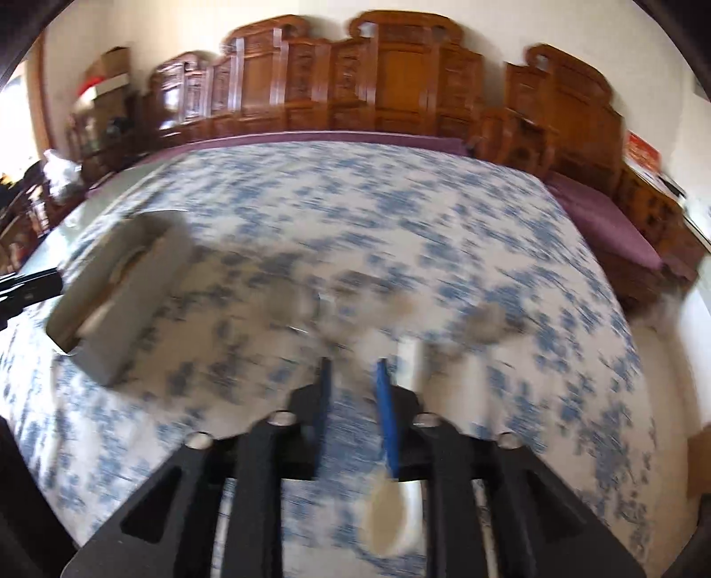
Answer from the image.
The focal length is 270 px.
Q: How far off is the spot at (169, 384) from whoever took this picture in inches? Digits only.
A: 7.0
Q: I'd like the distance from the camera to the spot at (317, 251). (Unit: inches) Digits only.
A: 11.3
Q: The spot at (258, 230) further away than the spot at (277, 329)?
A: yes
